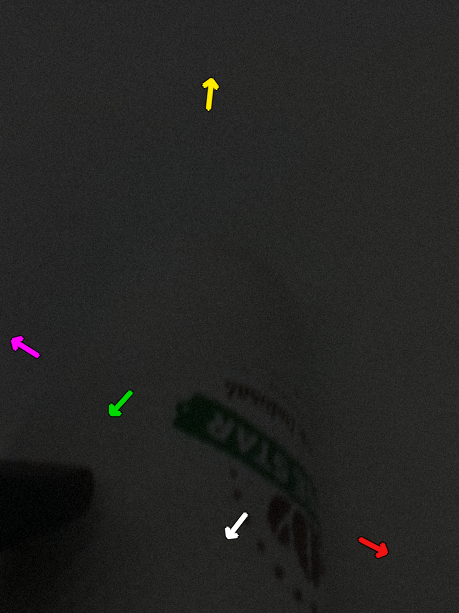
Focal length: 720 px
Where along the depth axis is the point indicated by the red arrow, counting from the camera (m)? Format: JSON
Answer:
{"answer_m": 0.20}
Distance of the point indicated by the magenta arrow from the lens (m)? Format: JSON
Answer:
{"answer_m": 0.25}
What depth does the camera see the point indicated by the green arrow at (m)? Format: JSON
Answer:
{"answer_m": 0.15}
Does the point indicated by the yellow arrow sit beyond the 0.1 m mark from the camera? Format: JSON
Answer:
{"answer": true}
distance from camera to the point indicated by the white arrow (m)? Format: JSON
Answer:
{"answer_m": 0.13}
